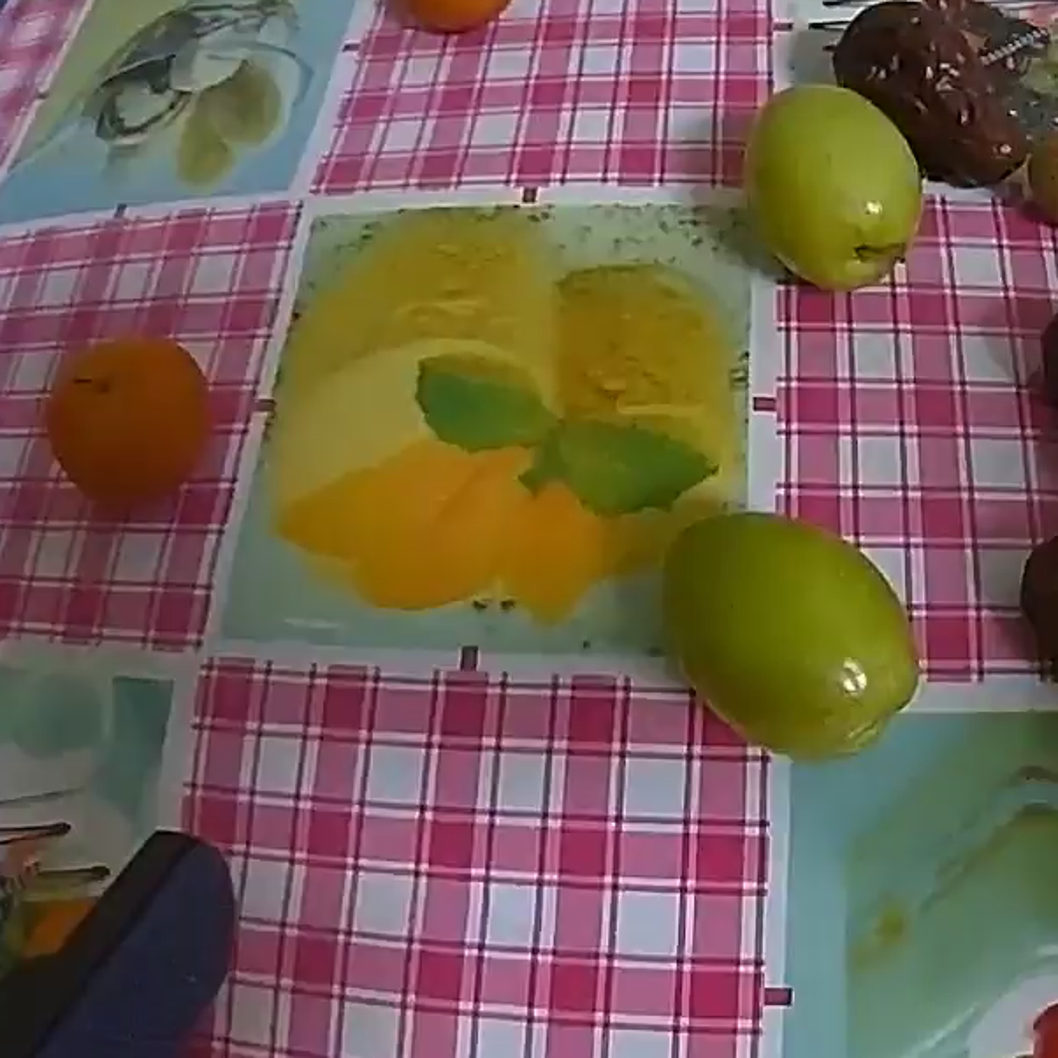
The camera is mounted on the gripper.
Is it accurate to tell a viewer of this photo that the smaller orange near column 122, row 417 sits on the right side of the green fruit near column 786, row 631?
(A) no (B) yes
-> (A)
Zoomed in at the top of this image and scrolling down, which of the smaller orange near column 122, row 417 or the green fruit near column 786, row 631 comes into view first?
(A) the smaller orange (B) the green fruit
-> (A)
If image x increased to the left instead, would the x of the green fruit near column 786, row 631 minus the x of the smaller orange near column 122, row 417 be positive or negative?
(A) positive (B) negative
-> (B)
